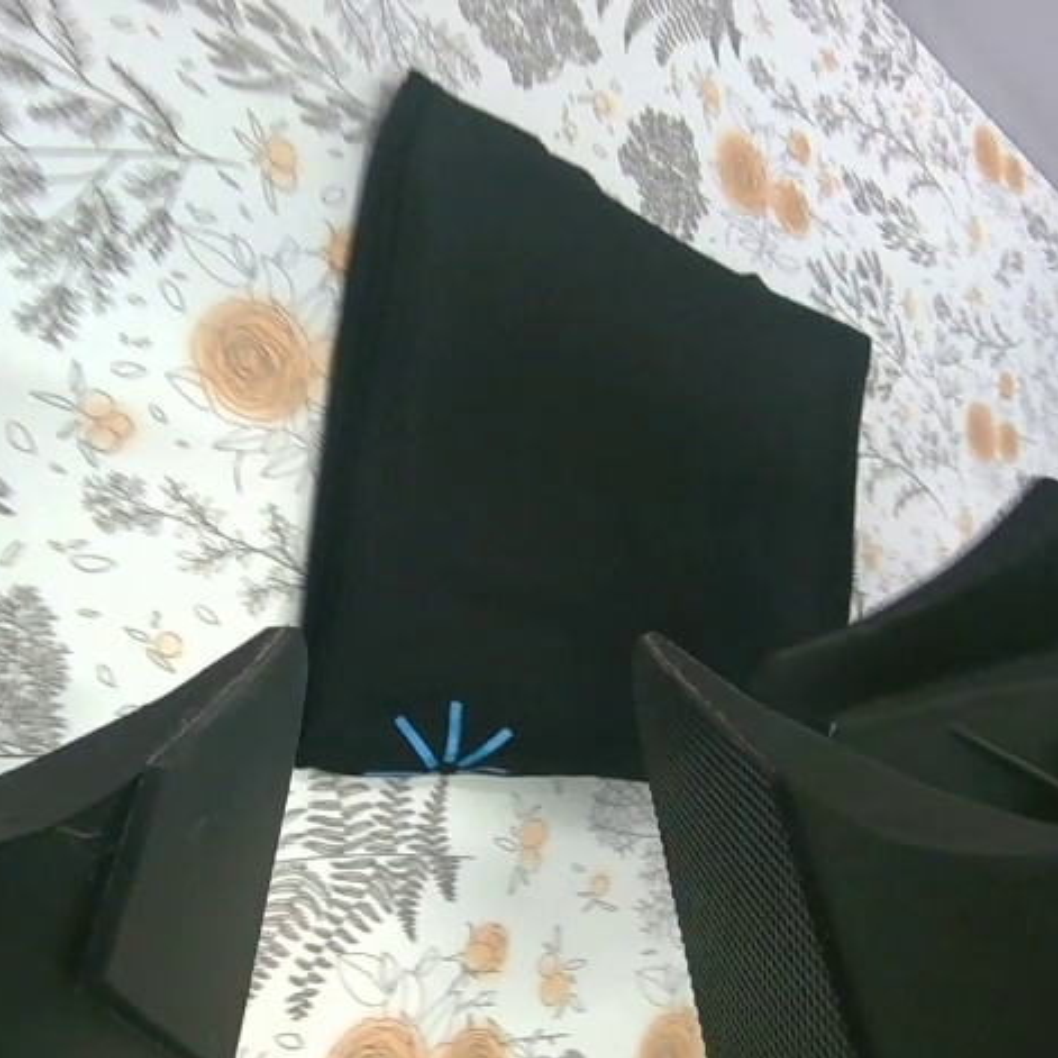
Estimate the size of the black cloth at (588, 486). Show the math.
True size ≈ 23.6 cm
Opposite edges: (560, 771), (617, 205)
Size in the image = √((617 - 560)² + (771 - 205)²) = 569 px
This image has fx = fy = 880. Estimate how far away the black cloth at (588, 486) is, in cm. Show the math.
Distance from the camera = focal length × true size / size in the image = 880 × 23.6 / 569 = 36.5 cm
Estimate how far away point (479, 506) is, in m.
0.318
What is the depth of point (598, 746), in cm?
34.3
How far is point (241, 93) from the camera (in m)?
0.282
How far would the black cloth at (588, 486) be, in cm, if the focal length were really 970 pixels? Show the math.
Distance from the camera = focal length × true size / size in the image = 970 × 23.6 / 569 = 40.2 cm
